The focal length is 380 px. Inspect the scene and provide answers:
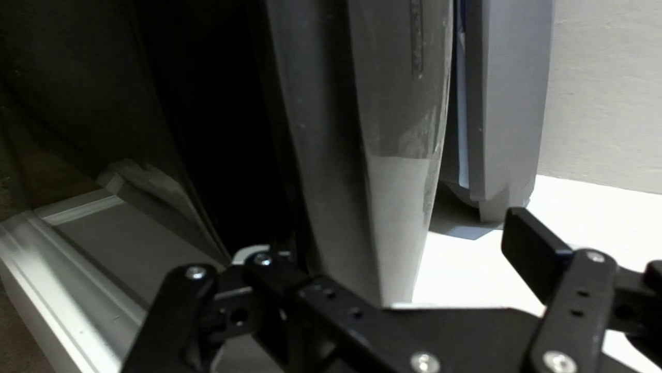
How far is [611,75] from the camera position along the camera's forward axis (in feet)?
1.838

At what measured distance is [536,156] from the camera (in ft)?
1.795

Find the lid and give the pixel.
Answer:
[331, 134]

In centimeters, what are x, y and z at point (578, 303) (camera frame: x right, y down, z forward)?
(5.7, 2.7, 8.9)

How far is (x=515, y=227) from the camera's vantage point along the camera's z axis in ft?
0.499

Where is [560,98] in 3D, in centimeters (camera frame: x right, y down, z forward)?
(36.6, -14.4, 61.2)

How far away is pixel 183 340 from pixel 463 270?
1.333ft

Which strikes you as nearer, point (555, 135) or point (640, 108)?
point (640, 108)

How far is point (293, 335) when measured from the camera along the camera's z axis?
0.097 meters

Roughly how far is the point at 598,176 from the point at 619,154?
0.150 feet

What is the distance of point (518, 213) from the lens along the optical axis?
0.498 feet

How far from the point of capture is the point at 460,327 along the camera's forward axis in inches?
3.52

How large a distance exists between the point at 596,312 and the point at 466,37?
37.4 centimetres

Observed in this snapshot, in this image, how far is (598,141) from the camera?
0.598 m

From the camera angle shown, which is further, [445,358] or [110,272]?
[110,272]

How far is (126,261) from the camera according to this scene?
1.510 ft

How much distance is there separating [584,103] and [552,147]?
0.084 m

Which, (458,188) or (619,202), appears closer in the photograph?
(458,188)
